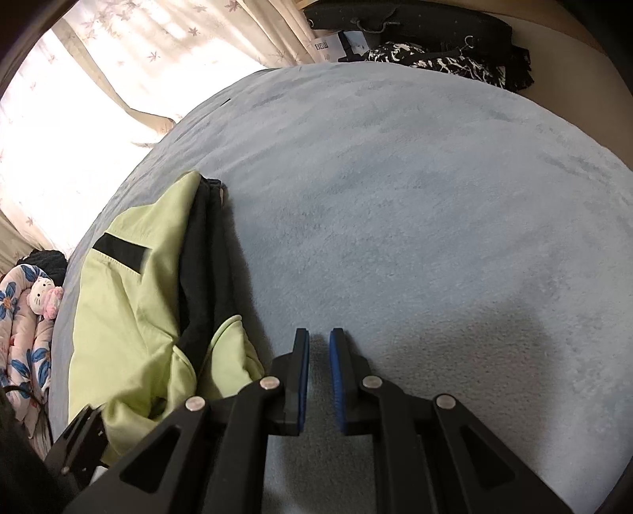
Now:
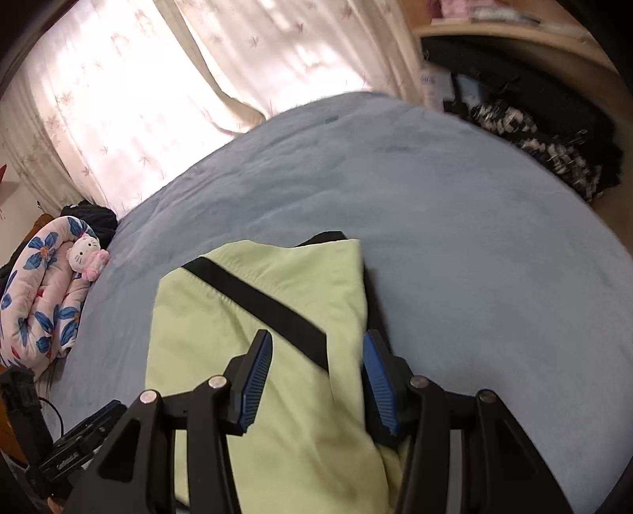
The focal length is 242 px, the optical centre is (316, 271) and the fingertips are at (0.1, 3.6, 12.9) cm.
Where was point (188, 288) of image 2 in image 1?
[92, 262]
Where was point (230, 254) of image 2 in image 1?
[119, 222]
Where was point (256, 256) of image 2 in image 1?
[136, 217]
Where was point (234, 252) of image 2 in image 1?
[122, 220]
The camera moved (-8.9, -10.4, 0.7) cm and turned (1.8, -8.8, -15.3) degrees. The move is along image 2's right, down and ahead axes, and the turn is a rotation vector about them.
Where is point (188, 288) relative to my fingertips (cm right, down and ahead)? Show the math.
In image 1: (92, 262)
Lens distortion: too large to triangulate
Estimated depth ≈ 26.1 cm
Right of the camera ≈ -15.4 cm
Down from the camera ≈ 2.1 cm
Offset = (right, down, depth) − fingertips = (-15.4, 2.1, 26.1) − (0.1, 3.6, 12.9) = (-15.5, -1.5, 13.2) cm
Between the fingers? no
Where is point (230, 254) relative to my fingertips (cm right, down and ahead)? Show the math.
In image 1: (119, 222)
Lens distortion: too large to triangulate
Estimated depth ≈ 26.3 cm
Right of the camera ≈ -9.8 cm
Down from the camera ≈ -2.0 cm
Offset = (right, down, depth) − fingertips = (-9.8, -2.0, 26.3) − (0.1, 3.6, 12.9) = (-9.9, -5.6, 13.4) cm
Between the fingers? no
